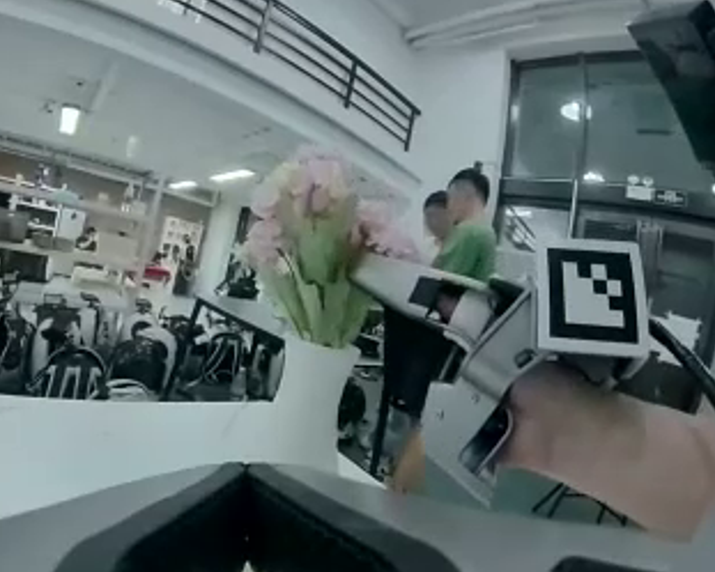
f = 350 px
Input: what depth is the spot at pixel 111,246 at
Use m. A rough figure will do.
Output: Somewhere near 2.2 m.
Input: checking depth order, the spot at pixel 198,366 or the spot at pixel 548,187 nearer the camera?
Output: Looks like the spot at pixel 198,366.
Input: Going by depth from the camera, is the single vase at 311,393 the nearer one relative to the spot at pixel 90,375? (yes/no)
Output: yes
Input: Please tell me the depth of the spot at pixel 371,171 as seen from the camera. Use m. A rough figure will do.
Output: Roughly 4.1 m.
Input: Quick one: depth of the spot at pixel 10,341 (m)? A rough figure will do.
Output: Depth: 1.1 m.
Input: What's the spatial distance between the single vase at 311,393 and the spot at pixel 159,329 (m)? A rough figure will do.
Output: It's about 2.1 m.
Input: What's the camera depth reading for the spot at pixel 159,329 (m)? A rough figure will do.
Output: The camera is 2.0 m from the spot at pixel 159,329.
